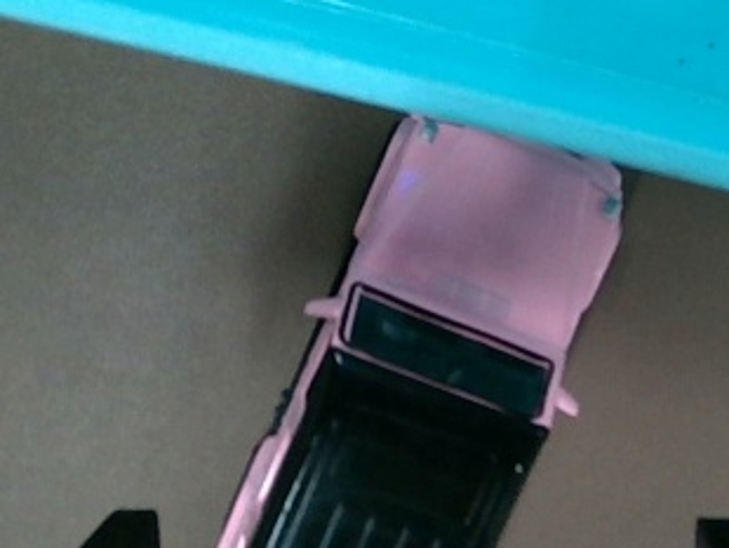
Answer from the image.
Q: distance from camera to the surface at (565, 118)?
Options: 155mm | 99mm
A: 99mm
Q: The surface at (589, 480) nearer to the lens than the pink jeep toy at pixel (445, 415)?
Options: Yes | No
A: No
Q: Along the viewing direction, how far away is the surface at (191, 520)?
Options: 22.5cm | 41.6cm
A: 22.5cm
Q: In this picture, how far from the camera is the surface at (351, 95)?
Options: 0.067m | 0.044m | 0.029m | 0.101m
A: 0.101m
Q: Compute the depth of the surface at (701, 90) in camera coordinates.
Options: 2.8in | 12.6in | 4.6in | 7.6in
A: 7.6in
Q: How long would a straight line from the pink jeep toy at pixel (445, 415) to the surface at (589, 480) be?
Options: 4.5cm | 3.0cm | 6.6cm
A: 6.6cm
